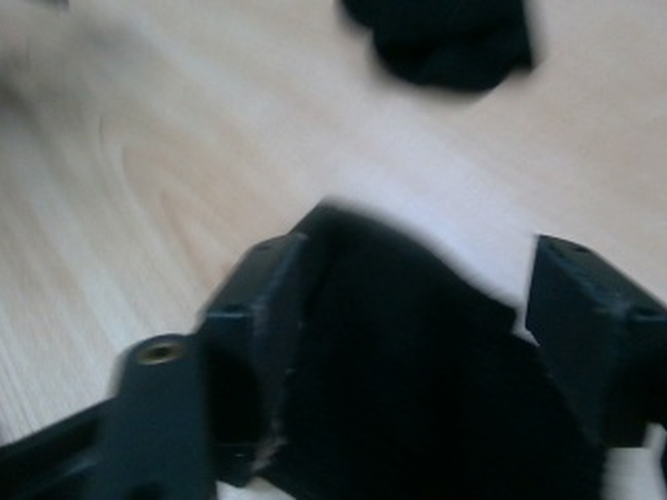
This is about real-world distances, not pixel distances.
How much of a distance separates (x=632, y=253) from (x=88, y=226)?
0.212 metres

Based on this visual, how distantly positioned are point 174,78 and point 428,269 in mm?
174

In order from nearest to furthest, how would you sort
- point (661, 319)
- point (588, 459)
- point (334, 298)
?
point (661, 319)
point (588, 459)
point (334, 298)

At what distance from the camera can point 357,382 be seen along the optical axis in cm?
12.4

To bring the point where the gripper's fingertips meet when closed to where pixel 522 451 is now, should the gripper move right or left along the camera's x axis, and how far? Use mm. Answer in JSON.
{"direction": "right", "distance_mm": 27}

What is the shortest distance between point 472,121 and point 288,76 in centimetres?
9.6

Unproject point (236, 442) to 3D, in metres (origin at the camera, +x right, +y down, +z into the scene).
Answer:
(-0.016, 0.031, 0.075)

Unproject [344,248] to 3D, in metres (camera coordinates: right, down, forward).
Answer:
(0.005, 0.000, 0.165)

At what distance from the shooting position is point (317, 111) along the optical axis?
0.216 m

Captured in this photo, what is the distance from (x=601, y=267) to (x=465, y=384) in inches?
2.09

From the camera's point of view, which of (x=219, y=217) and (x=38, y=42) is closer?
(x=219, y=217)

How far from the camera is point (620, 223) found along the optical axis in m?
0.161

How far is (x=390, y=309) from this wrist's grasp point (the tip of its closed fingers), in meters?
0.033

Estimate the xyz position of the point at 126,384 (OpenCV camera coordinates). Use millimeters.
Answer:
(-27, 18, 62)

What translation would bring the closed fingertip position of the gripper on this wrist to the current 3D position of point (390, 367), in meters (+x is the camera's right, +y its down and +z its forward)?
(-0.002, 0.026, 0.015)

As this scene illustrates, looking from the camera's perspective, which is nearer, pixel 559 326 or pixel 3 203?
pixel 559 326

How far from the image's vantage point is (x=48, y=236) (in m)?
0.195

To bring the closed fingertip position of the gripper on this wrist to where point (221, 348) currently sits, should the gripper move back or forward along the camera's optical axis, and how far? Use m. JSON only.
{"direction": "back", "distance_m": 0.041}

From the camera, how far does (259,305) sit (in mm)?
72

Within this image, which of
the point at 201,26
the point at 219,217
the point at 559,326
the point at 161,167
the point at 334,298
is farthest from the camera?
the point at 201,26

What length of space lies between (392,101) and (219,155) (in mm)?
84

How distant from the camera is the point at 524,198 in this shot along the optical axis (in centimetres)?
17.3

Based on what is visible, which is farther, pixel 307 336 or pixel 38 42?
pixel 38 42

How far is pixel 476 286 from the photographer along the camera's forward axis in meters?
0.155

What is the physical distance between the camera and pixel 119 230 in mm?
192

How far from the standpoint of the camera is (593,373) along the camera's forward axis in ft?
0.235
